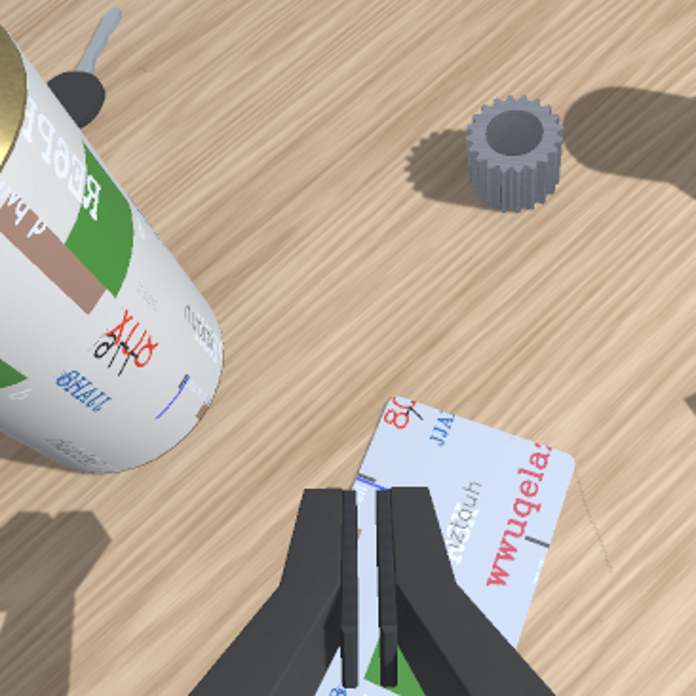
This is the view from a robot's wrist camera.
side shift to align with the key seen at column 82, row 80:
left 10 cm
Up/down (gripper camera) from the gripper axis to the gear seen at column 514, row 137:
up
required fingertip move to reach the can seen at column 19, row 253:
left 6 cm / up 3 cm / forward 4 cm
